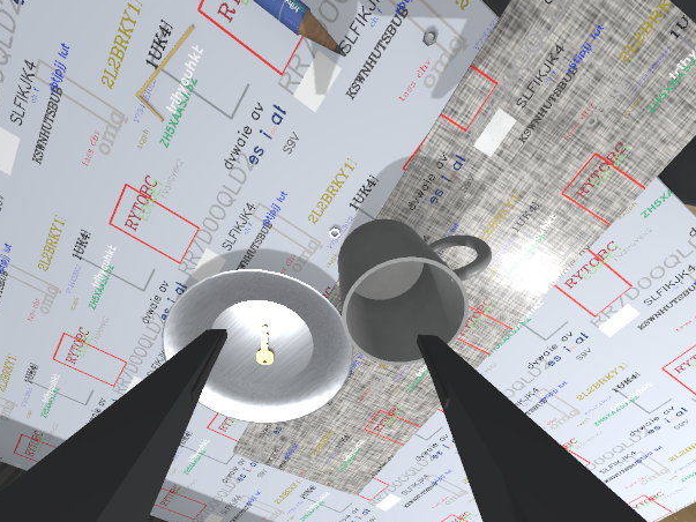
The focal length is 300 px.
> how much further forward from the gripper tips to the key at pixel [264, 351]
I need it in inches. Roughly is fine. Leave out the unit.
7
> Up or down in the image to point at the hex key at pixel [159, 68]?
up
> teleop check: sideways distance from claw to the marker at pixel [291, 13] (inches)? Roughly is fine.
left by 1
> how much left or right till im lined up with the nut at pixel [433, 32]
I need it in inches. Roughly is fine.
right by 3
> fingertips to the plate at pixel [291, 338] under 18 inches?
yes
